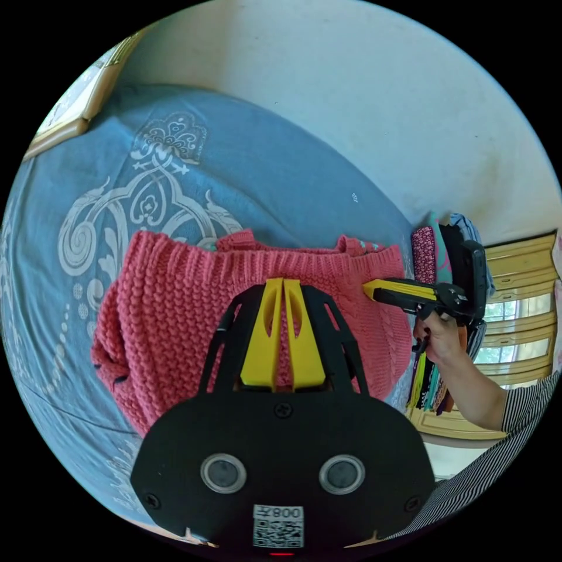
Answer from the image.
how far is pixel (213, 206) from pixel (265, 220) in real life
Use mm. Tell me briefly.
About 85 millimetres apart.

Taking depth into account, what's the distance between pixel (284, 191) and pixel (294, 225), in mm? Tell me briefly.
That's roughly 73 millimetres.

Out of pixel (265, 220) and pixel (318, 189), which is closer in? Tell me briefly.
Pixel (265, 220) is closer to the camera.

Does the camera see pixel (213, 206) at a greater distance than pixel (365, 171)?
nope

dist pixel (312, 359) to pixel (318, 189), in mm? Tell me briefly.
Looks like 374 millimetres.

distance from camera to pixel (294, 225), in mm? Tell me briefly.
The camera is 288 millimetres from pixel (294, 225).

